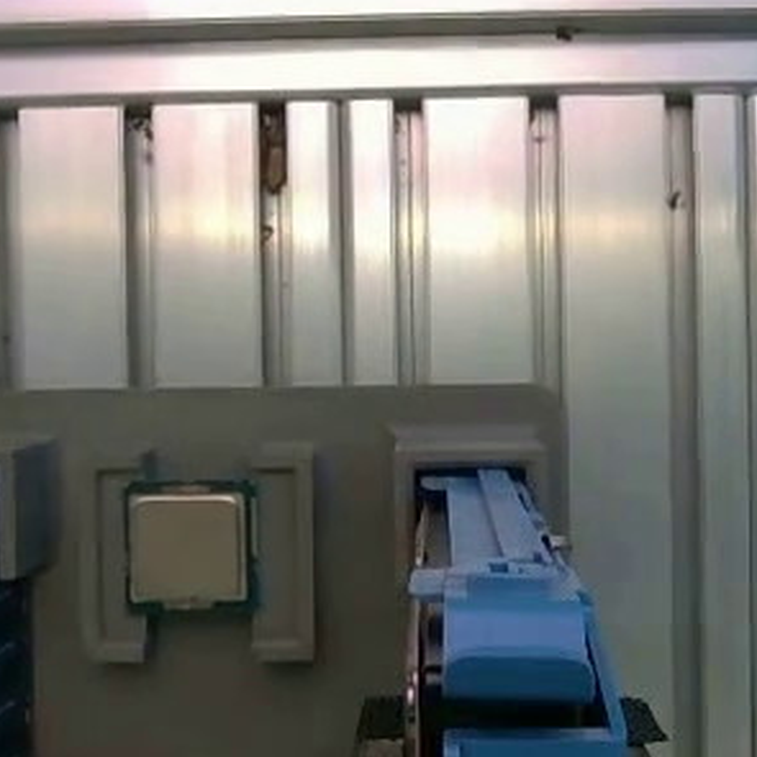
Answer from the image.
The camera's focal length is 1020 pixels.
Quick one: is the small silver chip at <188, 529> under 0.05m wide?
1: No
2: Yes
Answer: 2
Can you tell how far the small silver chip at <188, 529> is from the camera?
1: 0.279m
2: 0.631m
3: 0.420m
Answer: 1
